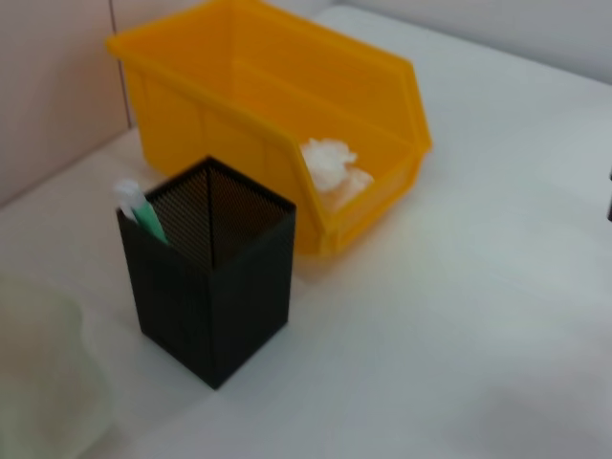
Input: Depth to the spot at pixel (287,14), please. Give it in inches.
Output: 19.0 inches
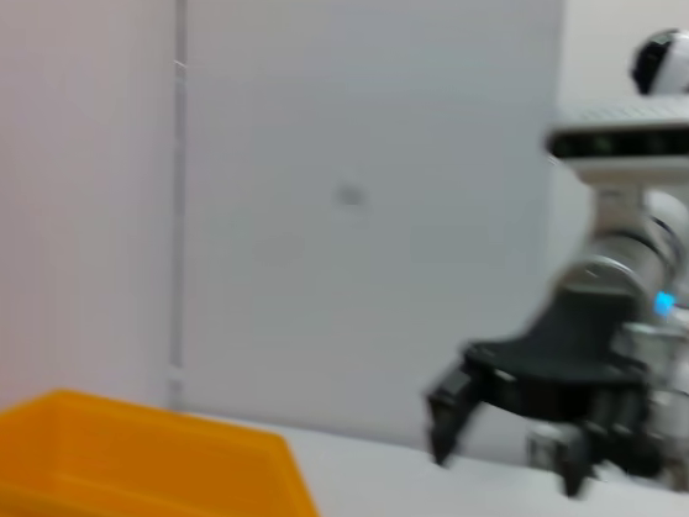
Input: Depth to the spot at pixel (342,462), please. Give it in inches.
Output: 30.0 inches
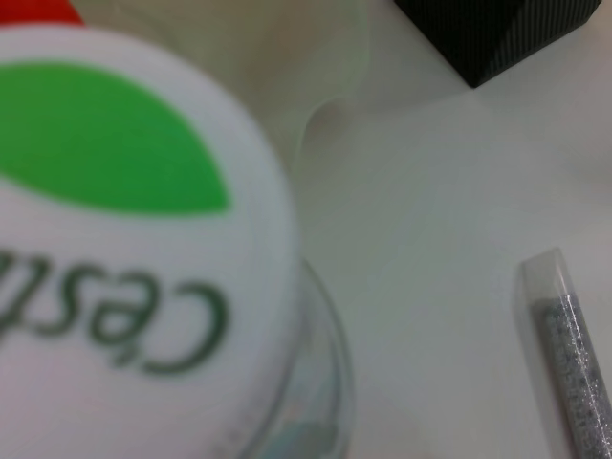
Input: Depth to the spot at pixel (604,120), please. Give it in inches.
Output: 9.8 inches
